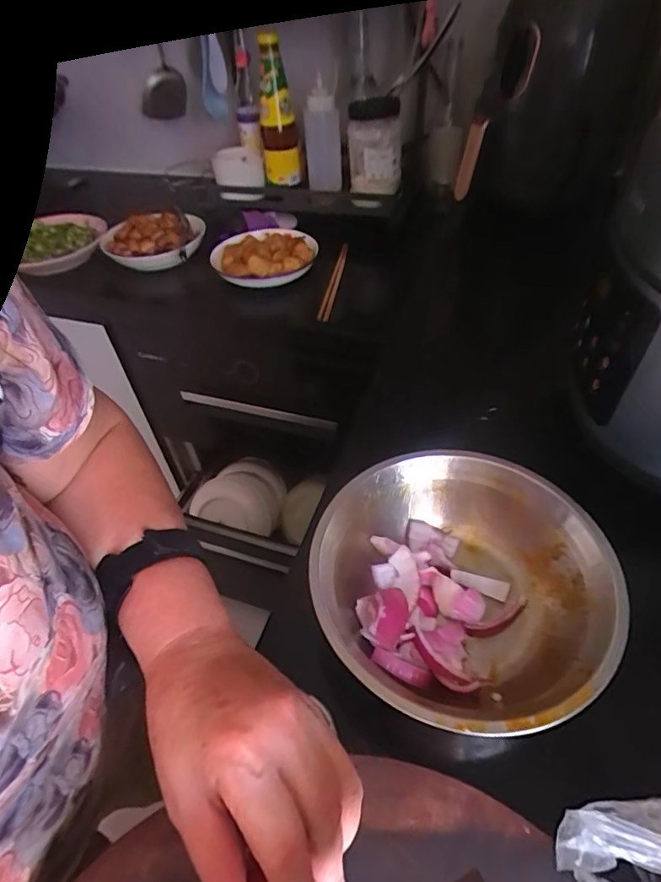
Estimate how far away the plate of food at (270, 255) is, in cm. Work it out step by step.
Opposite edges: (209, 257), (316, 257)
Real size ≈ 19.4 cm
Size in pixels = 316 - 209 = 107 px
Focal length ≈ 480 px
Depth = focal length * real size / size in pixels = 480 * 19.4 / 107 = 87.0 cm
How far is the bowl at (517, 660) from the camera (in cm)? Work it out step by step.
Opposite edges: (310, 594), (628, 594)
Real size ≈ 23.6 cm
Size in pixels = 628 - 310 = 318 px
Depth = focal length * real size / size in pixels = 480 * 23.6 / 318 = 35.6 cm
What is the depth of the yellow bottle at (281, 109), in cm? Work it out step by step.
Opposite edges: (268, 31), (285, 186)
Real size ≈ 28.3 cm
Size in pixels = sqrt((285 - 268)^2 + (186 - 31)^2) = 156 px
Depth = focal length * real size / size in pixels = 480 * 28.3 / 156 = 87.1 cm
